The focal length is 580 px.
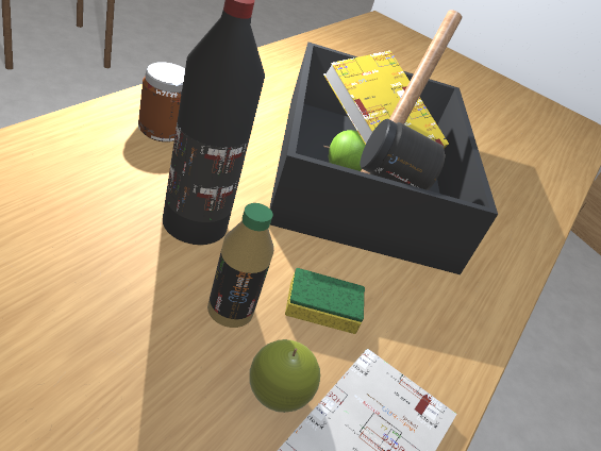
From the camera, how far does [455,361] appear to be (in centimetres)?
72.9

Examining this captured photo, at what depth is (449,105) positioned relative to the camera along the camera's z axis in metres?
1.102

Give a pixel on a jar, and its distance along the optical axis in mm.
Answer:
[402,155], 796 mm

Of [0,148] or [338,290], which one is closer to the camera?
[338,290]

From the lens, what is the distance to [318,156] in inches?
39.62

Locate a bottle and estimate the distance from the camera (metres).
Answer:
[241, 268], 0.615 metres

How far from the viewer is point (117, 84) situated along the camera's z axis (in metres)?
2.426

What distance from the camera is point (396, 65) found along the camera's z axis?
0.982 m

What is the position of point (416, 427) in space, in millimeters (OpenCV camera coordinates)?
(125, 218, 622)

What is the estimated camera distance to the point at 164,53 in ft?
9.014

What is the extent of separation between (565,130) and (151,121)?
1.021 meters

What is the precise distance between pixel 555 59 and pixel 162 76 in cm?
109.8

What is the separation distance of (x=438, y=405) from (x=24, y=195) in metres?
0.572

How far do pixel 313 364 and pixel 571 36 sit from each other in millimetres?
1267

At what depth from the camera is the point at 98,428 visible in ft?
1.779

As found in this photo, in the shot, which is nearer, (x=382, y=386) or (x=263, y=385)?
(x=263, y=385)

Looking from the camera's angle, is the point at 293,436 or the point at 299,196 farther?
the point at 299,196

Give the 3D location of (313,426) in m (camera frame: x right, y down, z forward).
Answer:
(0.013, 0.205, 0.589)

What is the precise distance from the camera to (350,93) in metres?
0.913
